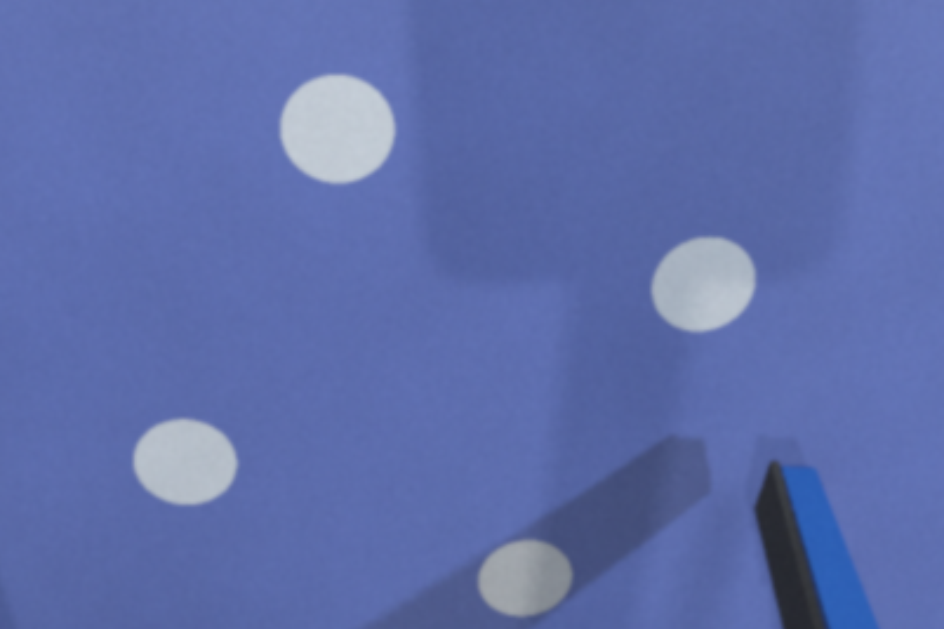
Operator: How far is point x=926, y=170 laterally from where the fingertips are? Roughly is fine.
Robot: Right: 7 cm
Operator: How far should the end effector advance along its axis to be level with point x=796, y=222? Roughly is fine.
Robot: 2 cm
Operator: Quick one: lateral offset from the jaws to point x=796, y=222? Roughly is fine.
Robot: Right: 6 cm
